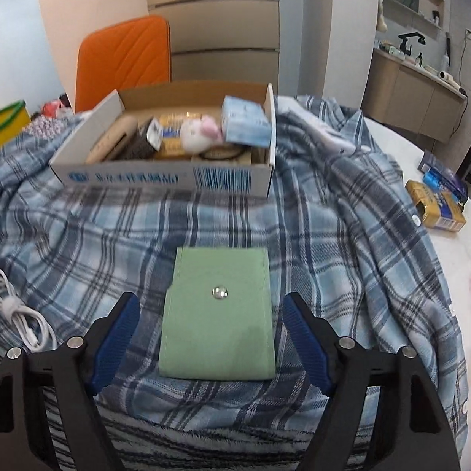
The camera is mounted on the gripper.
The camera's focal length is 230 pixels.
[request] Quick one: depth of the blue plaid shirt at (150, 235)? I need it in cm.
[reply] about 19.3 cm
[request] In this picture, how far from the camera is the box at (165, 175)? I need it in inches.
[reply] about 8.0 in
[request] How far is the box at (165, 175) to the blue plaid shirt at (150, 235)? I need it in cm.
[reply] about 5.5 cm
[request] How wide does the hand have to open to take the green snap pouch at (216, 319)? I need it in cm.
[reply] about 7.1 cm
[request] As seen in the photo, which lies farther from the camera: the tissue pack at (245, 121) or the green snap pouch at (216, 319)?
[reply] the tissue pack
